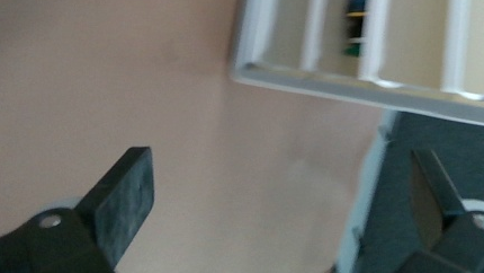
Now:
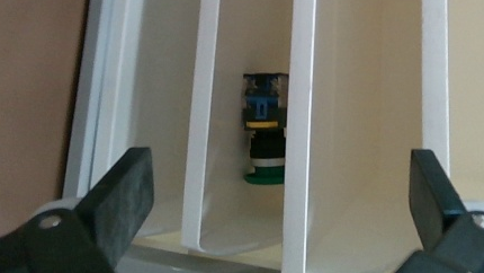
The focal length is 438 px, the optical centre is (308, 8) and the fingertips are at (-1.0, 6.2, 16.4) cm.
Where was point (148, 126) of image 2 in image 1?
[283, 13]
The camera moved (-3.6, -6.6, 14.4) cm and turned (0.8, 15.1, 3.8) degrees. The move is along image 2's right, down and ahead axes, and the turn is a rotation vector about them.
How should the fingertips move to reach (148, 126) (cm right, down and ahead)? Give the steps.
Match in image 1: (283, 13)
Lens distortion: small
Without the rotation = (283, 13) rotated by (-0.8, -15.1, -3.8) degrees = (163, 25)
Shift in y = 25 - 126 = -101 px
Pixels from centre = 25 - 8 = 17 px
Depth = (focal length * move down - pixels from centre * move ahead) / shift = (438 * (-6.6) - 17 * 14.4) / (-101) = (-2890.8 - 244.8) / (-101) = -3135.6 / (-101) = 31.0 cm
Right of the camera ~ -11.5 cm
Down from the camera ~ 8.5 cm
Offset = (right, down, depth) - fingertips = (-11.5, 8.5, 31.0) - (-1.0, 6.2, 16.4) = (-10.5, 2.3, 14.6) cm
Is that point where the fingertips would close? no
